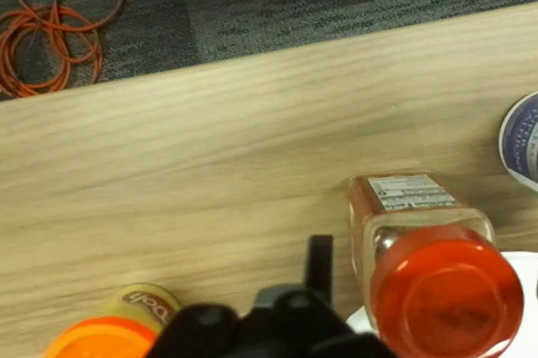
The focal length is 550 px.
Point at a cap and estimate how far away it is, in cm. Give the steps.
Pixel: (445, 284)
Edge pixels: (393, 244), (496, 356)
Apparent size = sqrt((496 - 393)^2 + (356 - 244)^2) = 152 px
Actual size: about 4.3 cm
Depth = focal length * actual size / apparent size = 550 * 4.3 / 152 = 15.6 cm
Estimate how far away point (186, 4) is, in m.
1.244
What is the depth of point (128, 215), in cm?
25.3
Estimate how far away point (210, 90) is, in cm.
24.3
